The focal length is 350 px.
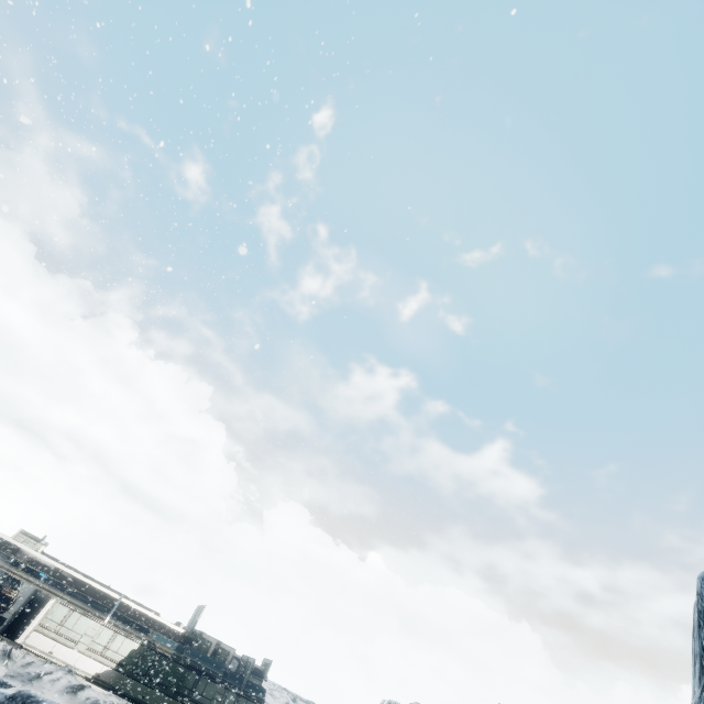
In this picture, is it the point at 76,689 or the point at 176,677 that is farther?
the point at 176,677

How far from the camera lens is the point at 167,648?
1089 inches

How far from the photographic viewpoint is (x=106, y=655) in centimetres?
2542

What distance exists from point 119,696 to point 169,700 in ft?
11.4

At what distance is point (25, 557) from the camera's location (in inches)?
1083

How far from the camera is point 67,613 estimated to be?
83.7 feet

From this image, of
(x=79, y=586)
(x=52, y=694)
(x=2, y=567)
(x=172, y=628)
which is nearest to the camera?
(x=52, y=694)

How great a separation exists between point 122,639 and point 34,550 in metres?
10.8

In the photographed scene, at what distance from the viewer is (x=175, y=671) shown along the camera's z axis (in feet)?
87.9

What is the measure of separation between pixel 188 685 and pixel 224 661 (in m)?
3.74

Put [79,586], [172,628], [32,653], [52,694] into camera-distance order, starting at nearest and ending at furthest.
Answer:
[52,694]
[32,653]
[79,586]
[172,628]

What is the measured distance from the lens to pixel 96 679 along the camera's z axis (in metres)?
24.6

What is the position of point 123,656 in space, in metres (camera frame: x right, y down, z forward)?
(-16.76, 22.33, 25.84)

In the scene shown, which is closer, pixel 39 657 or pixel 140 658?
pixel 39 657

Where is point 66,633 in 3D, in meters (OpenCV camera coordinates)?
(-20.27, 19.96, 25.00)

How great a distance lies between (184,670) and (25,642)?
1086 centimetres

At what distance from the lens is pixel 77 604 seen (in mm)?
26312

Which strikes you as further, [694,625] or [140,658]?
[140,658]

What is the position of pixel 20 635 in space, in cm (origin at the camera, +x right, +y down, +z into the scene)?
(-2261, 1931, 2400)

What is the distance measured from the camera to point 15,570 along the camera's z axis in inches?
1011

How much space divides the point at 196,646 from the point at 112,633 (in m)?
6.99

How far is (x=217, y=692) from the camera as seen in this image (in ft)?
89.9

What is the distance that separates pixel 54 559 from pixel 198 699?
17.3m
